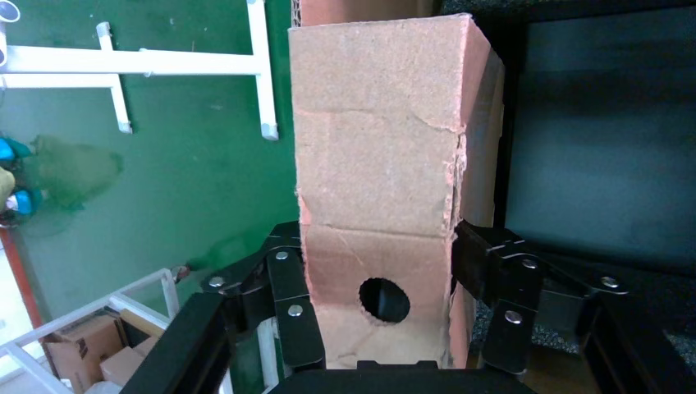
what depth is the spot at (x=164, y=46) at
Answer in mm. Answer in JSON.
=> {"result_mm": 1206}
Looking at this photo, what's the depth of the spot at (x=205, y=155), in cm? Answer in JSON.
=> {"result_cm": 135.5}
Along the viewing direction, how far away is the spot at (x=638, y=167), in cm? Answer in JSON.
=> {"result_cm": 30.4}
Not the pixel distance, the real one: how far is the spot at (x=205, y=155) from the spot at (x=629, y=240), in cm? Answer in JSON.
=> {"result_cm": 132.3}
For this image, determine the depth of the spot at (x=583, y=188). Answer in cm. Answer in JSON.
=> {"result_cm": 33.0}
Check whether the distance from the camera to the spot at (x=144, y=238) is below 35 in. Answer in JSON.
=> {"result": false}
